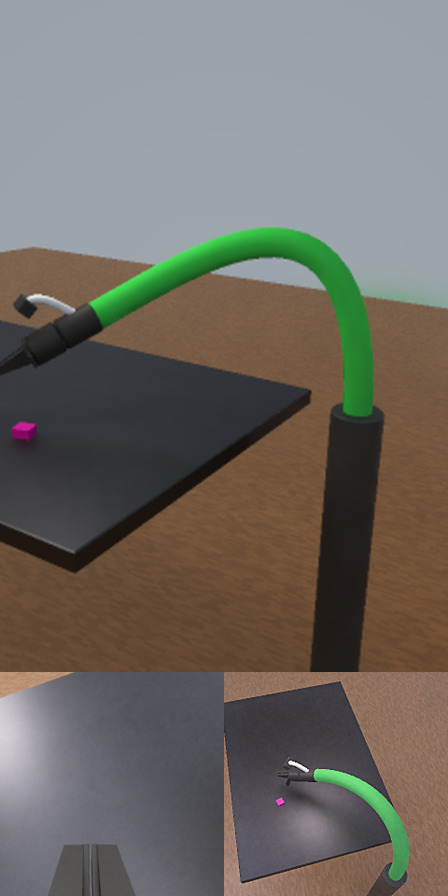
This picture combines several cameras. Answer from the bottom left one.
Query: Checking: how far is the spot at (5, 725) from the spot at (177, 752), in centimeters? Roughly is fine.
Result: 15 cm
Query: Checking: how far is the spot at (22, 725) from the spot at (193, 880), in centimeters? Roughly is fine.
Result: 18 cm
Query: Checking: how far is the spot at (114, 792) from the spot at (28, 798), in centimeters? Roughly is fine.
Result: 6 cm
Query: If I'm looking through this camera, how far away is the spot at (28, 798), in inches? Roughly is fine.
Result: 9 in
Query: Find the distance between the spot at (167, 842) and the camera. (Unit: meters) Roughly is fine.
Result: 0.20 m
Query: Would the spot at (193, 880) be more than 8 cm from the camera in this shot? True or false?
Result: true
